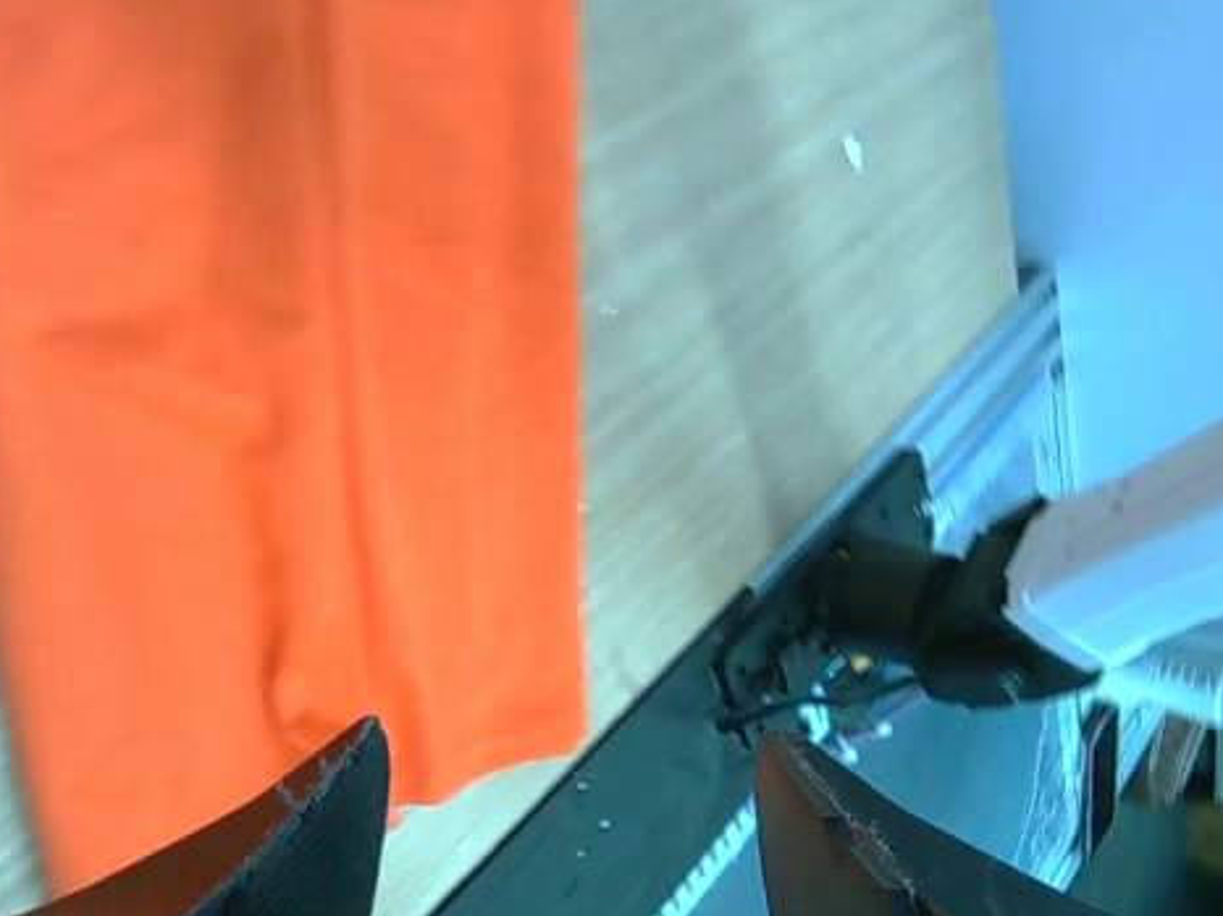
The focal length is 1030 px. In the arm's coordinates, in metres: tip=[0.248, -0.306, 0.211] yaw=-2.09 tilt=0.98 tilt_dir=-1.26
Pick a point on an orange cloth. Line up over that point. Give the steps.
Orange cloth: at (245, 221)
Spot straight below the gripper: (87, 568)
Gap right in the picture ≈ 0.050 m
Gap up in the picture ≈ 0.094 m
Picture right, in the arm's axes = (cos(yaw), sin(yaw)) = (cos(-2.09), sin(-2.09)) = (-0.496, -0.868)
Picture up, in the arm's axes = (-sin(yaw), cos(yaw)) = (0.868, -0.496)
Move = gap right * picture right + gap up * picture up = 0.050 * (-0.496, -0.868) + 0.094 * (0.868, -0.496) = (0.057, -0.090) m
Goal = tip + move = (0.248, -0.306) + (0.057, -0.090) = (0.305, -0.396) m
Distance to move = sqrt(0.057^2 + (-0.090)^2) = 0.107 m
Lined up to begin with (within 0.02 m)? 0.107 >= 0.02, so no
